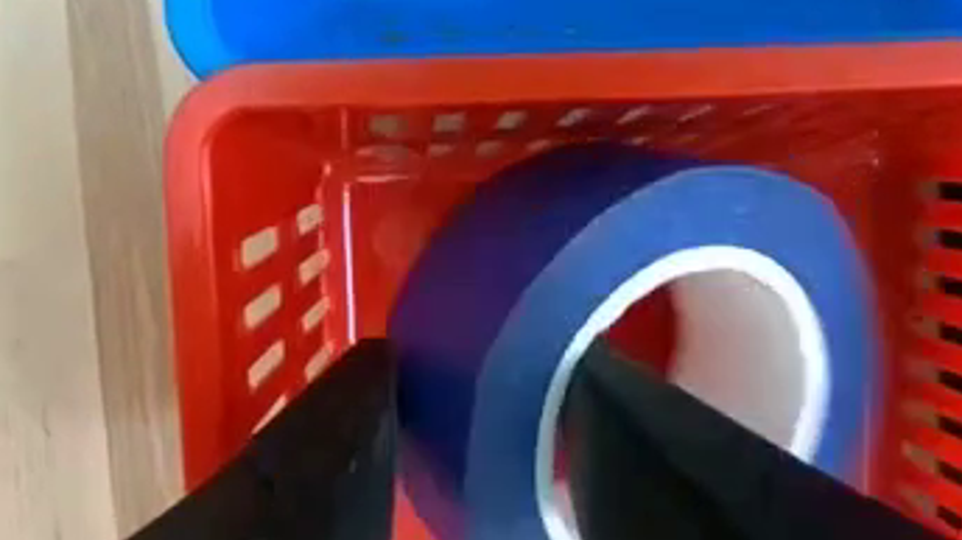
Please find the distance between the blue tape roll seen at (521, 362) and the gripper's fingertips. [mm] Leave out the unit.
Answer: 17
